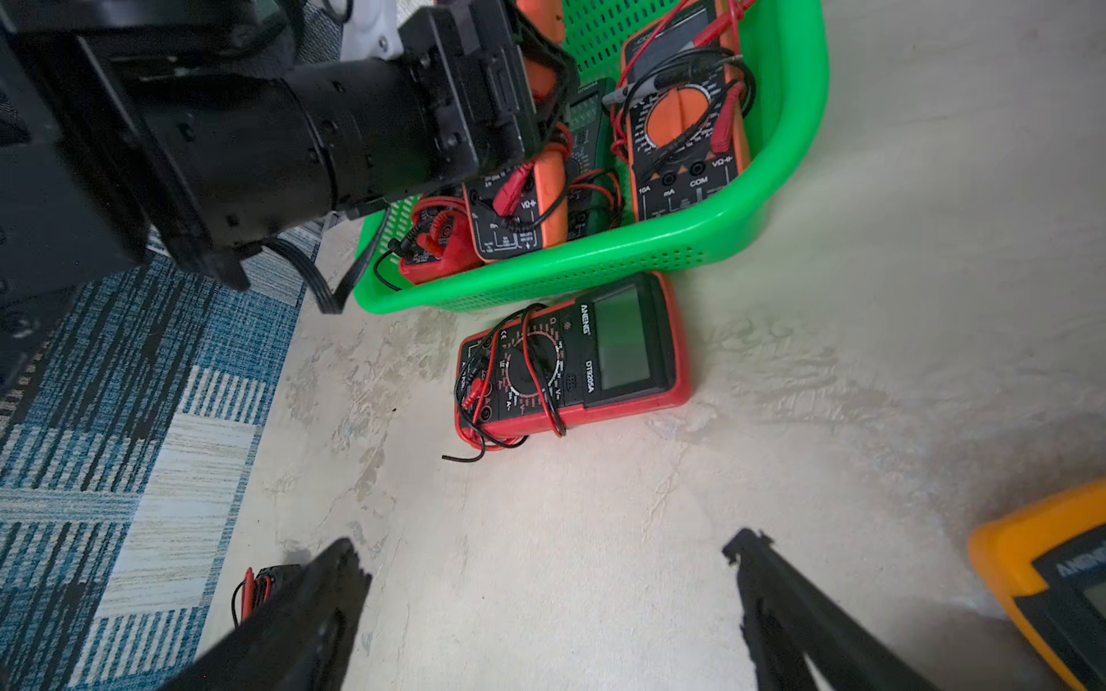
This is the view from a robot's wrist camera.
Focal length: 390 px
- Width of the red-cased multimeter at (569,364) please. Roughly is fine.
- about 9 cm
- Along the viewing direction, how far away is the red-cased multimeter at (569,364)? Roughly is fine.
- about 28 cm
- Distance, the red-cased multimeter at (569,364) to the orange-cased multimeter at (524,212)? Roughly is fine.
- about 10 cm
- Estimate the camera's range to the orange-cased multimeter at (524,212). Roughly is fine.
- about 25 cm
